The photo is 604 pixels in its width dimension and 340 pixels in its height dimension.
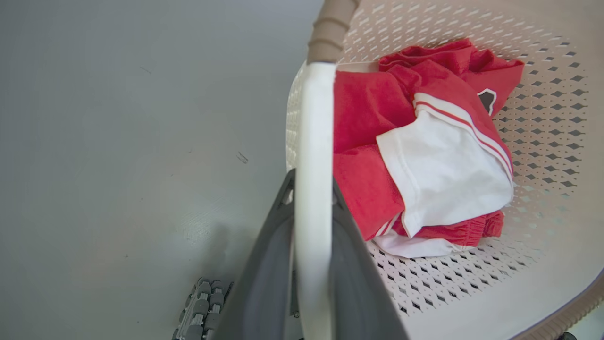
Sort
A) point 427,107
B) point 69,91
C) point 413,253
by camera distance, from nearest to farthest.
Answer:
1. point 427,107
2. point 413,253
3. point 69,91

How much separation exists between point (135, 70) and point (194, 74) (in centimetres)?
8.7

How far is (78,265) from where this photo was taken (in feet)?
1.215

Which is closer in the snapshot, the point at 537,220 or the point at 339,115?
the point at 339,115

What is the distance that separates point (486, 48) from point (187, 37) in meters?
0.393

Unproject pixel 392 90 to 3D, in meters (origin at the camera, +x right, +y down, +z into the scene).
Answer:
(0.070, -0.054, 0.175)

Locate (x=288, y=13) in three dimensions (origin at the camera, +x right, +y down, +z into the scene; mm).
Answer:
(-21, -234, 360)

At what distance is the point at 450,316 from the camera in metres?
0.159

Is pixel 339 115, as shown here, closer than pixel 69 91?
Yes

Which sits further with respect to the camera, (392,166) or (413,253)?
(413,253)

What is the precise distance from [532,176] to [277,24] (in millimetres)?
391

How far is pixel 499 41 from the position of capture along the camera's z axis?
0.191 m

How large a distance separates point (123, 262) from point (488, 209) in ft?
1.736

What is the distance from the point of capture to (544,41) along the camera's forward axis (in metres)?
0.183

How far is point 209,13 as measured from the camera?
36.1cm

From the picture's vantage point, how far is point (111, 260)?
1.250 ft

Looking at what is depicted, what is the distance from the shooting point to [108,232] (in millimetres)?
373

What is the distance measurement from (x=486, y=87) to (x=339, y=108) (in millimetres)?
137

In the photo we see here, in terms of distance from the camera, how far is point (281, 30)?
36.8 cm

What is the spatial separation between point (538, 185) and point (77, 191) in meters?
0.618

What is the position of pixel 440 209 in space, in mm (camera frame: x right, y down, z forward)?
(120, 41, 194)

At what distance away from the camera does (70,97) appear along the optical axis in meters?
0.327

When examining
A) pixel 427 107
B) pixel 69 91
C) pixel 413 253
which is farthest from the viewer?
pixel 69 91
